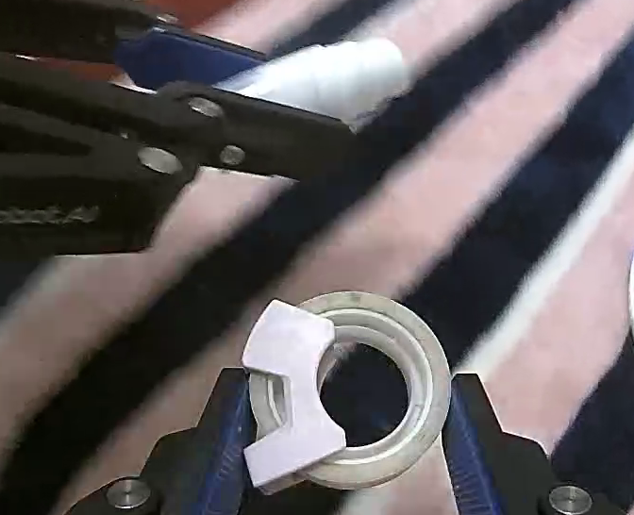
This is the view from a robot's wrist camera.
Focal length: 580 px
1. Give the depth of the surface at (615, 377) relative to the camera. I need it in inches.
6.8in.
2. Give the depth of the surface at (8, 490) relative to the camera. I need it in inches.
6.5in.
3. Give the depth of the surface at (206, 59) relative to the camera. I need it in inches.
6.1in.
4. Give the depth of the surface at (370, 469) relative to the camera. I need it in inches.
4.2in.
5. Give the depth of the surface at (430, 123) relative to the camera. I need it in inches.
9.3in.
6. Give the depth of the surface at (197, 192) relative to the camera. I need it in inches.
8.8in.
